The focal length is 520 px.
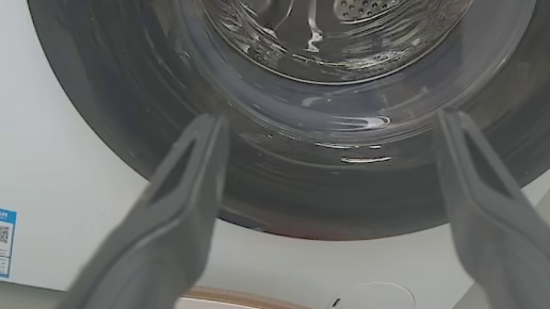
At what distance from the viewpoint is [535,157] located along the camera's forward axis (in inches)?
18.30

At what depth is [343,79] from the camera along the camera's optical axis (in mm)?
524

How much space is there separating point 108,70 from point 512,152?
0.36 meters

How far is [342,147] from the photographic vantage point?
1.658 feet

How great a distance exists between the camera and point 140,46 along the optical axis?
442 millimetres

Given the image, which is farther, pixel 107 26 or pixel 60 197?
pixel 60 197

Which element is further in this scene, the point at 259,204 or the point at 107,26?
the point at 259,204

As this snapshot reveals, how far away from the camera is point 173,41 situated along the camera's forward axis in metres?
0.46

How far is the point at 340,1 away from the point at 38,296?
50.3 cm

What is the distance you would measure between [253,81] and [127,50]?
0.406 feet

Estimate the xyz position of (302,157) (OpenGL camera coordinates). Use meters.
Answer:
(0.026, -0.002, -0.506)

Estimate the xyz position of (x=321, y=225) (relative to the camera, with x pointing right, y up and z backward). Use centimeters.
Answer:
(4.5, -6.9, -52.2)

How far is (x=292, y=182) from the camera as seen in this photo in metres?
0.51

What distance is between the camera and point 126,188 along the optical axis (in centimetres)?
55.7

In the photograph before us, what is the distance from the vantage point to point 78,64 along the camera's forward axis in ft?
1.43

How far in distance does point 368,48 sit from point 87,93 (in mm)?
255

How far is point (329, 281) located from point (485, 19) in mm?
368

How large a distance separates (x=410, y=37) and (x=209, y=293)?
1.085 ft

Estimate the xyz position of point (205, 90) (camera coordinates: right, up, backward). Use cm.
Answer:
(-6.3, 5.9, -48.4)

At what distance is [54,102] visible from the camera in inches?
19.54
